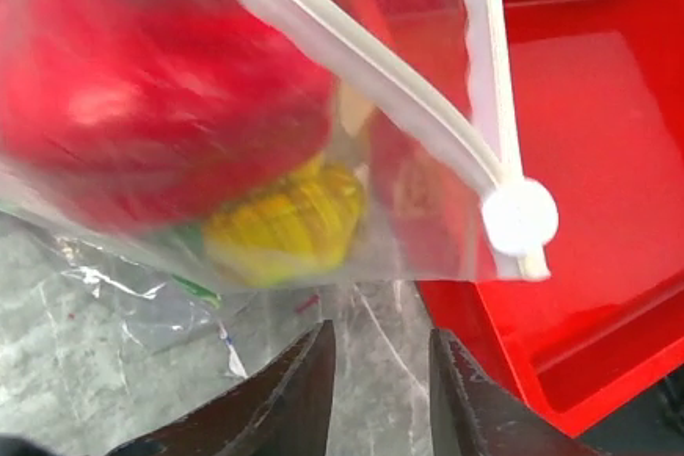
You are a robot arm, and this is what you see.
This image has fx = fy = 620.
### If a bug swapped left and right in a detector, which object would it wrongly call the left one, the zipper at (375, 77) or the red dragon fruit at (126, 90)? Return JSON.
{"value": "the zipper"}

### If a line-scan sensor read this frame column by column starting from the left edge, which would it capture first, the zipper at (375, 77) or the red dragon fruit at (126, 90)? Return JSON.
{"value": "the red dragon fruit"}

